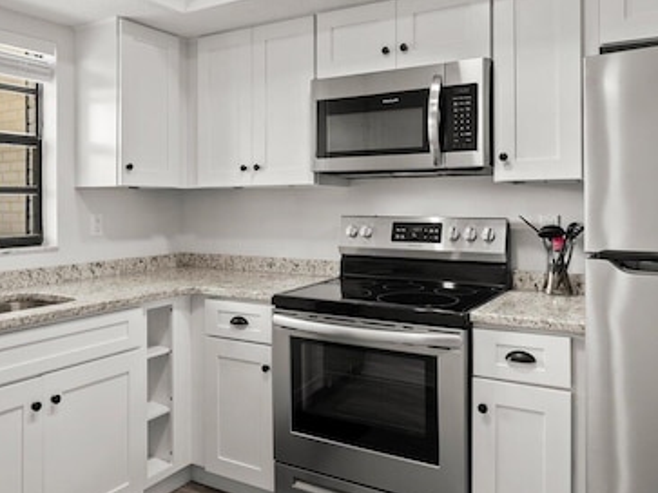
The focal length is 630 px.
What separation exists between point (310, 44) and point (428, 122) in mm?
731

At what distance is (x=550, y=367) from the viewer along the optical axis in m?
2.11

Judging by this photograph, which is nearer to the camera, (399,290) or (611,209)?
(611,209)

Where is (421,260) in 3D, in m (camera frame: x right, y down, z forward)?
(0.41, 0.06, 2.89)

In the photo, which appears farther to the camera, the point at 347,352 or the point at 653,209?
the point at 347,352

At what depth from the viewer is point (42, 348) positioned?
2.16m

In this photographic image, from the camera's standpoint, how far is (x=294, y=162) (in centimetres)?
295

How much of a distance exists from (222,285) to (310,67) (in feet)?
3.58

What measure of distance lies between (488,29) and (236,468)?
2.12m

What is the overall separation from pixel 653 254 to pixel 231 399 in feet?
5.93

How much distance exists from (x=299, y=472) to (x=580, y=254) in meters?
1.42

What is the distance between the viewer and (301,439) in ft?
8.35

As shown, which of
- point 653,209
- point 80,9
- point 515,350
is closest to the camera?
point 653,209

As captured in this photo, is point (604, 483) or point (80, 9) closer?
point (604, 483)

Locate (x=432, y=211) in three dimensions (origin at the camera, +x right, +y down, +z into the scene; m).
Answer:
(0.47, -0.17, 2.92)

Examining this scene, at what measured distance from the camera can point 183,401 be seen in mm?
2876

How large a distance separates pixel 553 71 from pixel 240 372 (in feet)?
5.78

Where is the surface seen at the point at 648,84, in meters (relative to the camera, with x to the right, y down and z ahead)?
(0.82, -0.42, 1.64)

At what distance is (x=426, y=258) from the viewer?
9.43ft

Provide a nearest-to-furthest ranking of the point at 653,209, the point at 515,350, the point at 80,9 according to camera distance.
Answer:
the point at 653,209 → the point at 515,350 → the point at 80,9

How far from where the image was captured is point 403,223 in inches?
115

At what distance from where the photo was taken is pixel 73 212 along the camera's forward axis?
9.90 feet

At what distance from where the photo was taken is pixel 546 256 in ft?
8.78
